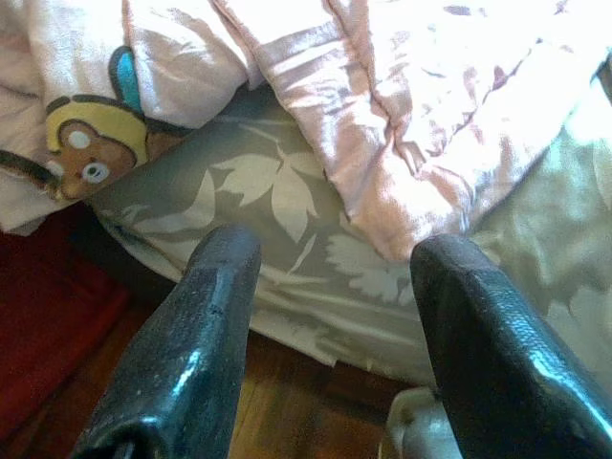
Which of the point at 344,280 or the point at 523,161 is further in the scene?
the point at 344,280

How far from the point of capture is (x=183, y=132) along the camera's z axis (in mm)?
236

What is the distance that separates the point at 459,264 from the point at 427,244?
18mm

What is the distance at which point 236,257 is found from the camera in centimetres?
8.1

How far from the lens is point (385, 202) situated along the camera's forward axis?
0.729ft

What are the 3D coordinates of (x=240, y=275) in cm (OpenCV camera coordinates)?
(-1.3, 0.9, 7.6)

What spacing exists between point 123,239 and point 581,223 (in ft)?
1.286

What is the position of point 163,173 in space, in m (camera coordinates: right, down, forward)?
(-0.099, -0.040, 0.270)

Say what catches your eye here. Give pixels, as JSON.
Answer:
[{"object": "wooden floor", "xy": [276, 412]}]

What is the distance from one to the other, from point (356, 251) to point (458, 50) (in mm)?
142

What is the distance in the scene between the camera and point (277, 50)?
0.703 ft

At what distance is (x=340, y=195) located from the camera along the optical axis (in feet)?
0.758

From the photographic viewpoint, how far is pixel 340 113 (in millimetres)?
222

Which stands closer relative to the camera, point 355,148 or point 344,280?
point 355,148

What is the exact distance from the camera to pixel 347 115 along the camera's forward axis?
0.731ft

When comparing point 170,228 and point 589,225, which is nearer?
point 589,225

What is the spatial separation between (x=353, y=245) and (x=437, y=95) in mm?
106

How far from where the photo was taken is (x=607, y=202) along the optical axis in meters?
0.223
